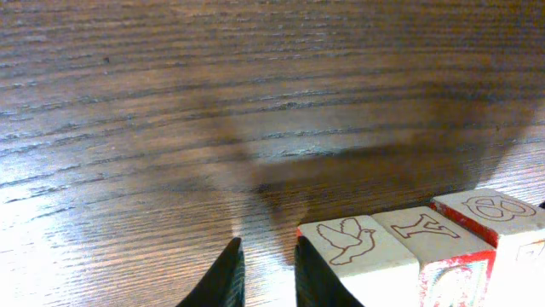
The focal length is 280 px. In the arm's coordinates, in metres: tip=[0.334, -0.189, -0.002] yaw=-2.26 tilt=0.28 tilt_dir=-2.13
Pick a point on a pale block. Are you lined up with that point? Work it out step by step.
Pale block: at (373, 263)
Where the gripper would land: (263, 234)
Error right in the picture ≈ 0.026 m
Error up in the picture ≈ 0.006 m (as if seen from straight overhead; perspective puts the point's pixel below the landing spot)
Picture right, in the arm's axes = (cos(yaw), sin(yaw)) = (cos(-2.26), sin(-2.26)) = (-0.636, -0.772)
Picture up, in the arm's axes = (-sin(yaw), cos(yaw)) = (0.772, -0.636)
Move = error right · picture right + error up · picture up = 0.026 · (-0.636, -0.772) + 0.006 · (0.772, -0.636) = (-0.012, -0.024) m
Target = tip + move = (0.334, -0.189) + (-0.012, -0.024) = (0.322, -0.213) m
Length of the move = √((-0.012)² + (-0.024)²) = 0.027 m
Lined up (within 0.02 m)? 0.027 ≥ 0.02, so no
